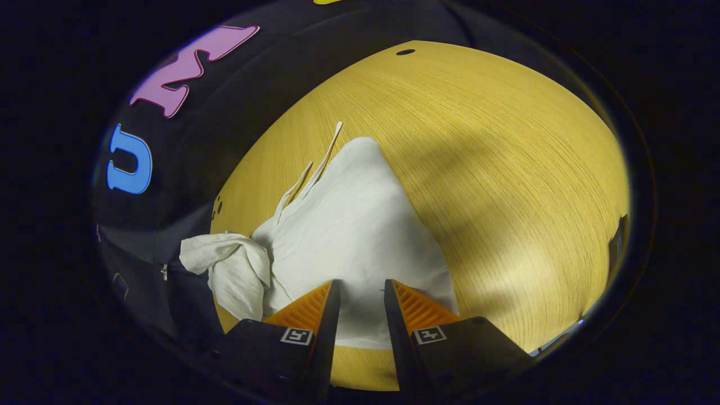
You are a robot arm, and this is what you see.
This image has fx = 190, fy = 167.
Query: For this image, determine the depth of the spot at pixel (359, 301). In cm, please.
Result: The camera is 15.1 cm from the spot at pixel (359, 301).
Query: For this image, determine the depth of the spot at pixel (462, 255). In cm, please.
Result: The camera is 12.0 cm from the spot at pixel (462, 255).
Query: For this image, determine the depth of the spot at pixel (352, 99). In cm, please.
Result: The camera is 27.6 cm from the spot at pixel (352, 99).
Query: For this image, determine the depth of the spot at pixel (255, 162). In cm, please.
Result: The camera is 44.0 cm from the spot at pixel (255, 162).
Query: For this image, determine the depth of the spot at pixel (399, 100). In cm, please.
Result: The camera is 21.3 cm from the spot at pixel (399, 100).
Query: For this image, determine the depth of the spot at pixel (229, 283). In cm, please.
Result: The camera is 20.4 cm from the spot at pixel (229, 283).
